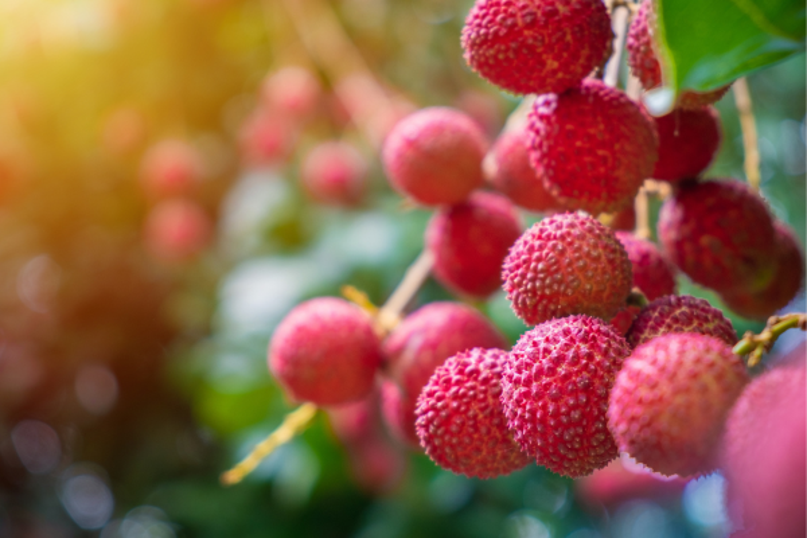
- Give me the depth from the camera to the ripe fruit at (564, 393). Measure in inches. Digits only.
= 8
